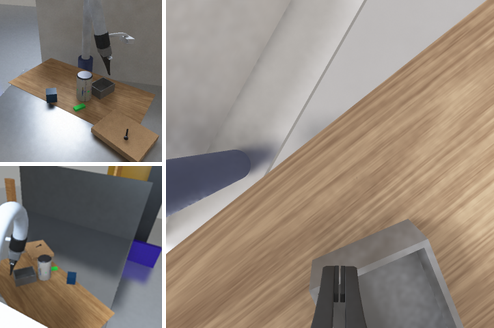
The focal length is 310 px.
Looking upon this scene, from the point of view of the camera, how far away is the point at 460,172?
216mm

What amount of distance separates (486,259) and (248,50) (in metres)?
0.744

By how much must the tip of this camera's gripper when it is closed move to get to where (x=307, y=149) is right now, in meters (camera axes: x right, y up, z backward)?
(-0.020, 0.063, -0.057)

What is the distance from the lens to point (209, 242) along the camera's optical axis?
0.718 feet

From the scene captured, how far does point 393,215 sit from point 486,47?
134 mm

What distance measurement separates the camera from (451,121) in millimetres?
213

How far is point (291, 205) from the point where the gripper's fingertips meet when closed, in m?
0.073

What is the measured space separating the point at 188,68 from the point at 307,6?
453 mm

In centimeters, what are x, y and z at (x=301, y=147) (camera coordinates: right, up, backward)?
(-2.0, 1.2, -21.3)

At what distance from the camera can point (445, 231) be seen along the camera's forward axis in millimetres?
220

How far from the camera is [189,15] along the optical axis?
49.2 centimetres

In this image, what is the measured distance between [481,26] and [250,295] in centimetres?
24.8

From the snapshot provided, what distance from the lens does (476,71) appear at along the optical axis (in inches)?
8.27

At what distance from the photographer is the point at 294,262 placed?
0.725 feet

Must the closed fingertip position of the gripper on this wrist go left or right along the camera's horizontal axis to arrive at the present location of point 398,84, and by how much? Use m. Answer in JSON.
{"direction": "right", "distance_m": 0.042}

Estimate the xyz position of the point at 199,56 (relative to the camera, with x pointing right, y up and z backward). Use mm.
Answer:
(-242, 200, -585)

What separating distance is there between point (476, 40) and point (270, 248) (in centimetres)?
20.4

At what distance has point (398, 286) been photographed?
0.220 metres

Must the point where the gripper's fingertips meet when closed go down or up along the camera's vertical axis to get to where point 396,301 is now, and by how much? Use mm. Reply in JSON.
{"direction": "down", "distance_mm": 46}

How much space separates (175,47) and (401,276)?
0.489m

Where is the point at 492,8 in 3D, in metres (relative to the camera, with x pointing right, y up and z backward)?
(0.111, 0.107, -0.206)

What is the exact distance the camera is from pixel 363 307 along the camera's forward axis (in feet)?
0.727
